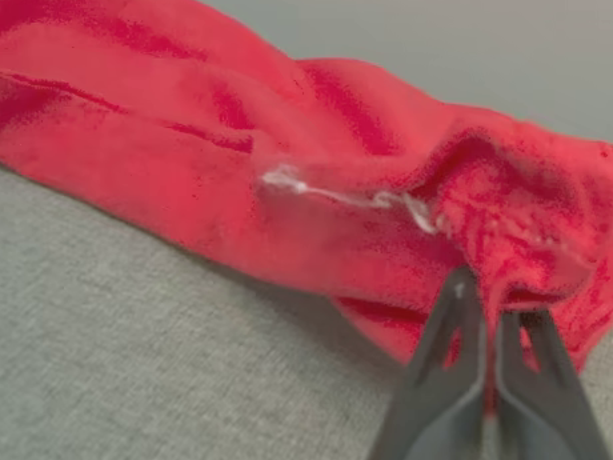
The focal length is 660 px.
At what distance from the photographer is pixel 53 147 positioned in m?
0.23

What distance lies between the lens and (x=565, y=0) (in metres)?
0.35

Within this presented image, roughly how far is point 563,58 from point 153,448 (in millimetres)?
323

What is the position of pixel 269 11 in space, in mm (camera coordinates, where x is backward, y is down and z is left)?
(-491, -158, 25)

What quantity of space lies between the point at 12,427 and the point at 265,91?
4.29 inches

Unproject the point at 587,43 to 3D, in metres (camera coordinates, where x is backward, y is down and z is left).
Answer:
(-0.357, -0.110, -0.161)

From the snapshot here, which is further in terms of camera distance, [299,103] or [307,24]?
[307,24]

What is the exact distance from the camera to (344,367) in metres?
0.17

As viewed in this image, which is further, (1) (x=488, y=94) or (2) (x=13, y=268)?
(1) (x=488, y=94)

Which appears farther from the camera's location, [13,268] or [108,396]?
[13,268]

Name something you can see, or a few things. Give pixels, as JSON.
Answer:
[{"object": "red fabric", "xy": [469, 190]}]

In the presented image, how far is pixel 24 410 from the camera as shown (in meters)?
0.17

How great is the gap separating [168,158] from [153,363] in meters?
0.06

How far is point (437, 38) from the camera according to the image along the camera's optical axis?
0.42m

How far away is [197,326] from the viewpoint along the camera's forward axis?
0.18 meters

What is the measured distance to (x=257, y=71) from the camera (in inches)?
8.51

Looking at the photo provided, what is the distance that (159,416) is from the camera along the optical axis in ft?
0.54
